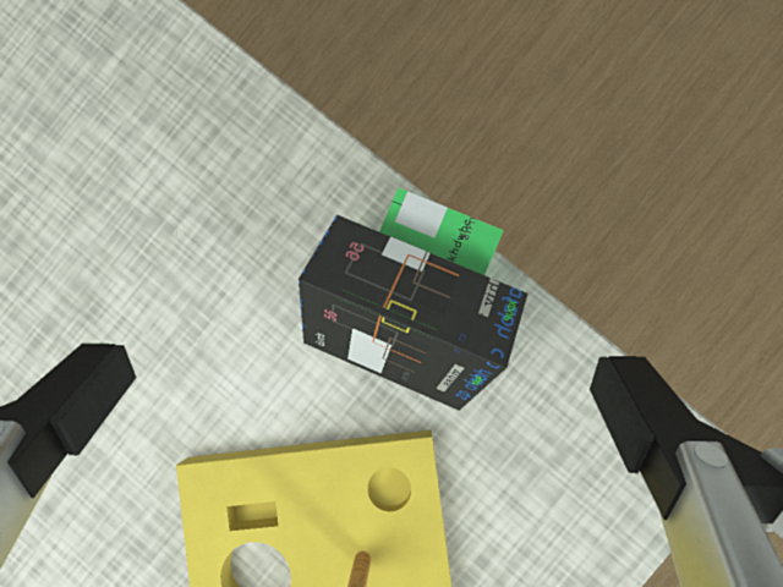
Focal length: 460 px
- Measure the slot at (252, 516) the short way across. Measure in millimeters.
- ~16 millimetres
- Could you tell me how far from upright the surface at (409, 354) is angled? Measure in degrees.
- ~29 deg
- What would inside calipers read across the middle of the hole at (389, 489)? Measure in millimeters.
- ~28 millimetres
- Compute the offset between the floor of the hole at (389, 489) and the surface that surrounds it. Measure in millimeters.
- ~9 millimetres
